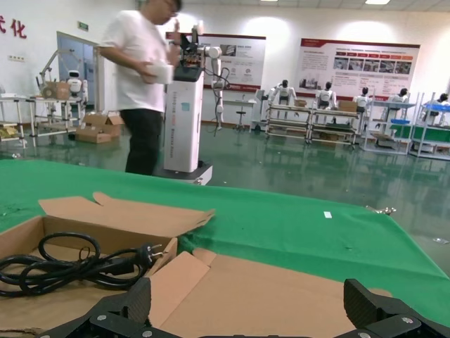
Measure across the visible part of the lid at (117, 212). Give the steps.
True size ~ 33.7 cm
Opposite edges: (39, 201), (203, 225)
Apparent size = sqrt((203 - 39)**2 + (225 - 201)**2) = 166 px
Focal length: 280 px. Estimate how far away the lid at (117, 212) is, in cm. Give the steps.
Depth = focal length * true size / apparent size = 280 * 33.7 / 166 = 56.8 cm
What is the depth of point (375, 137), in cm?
550.8
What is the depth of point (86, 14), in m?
5.550
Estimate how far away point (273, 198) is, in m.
0.757
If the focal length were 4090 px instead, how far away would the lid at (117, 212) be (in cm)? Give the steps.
Depth = focal length * true size / apparent size = 4090 * 33.7 / 166 = 830.3 cm
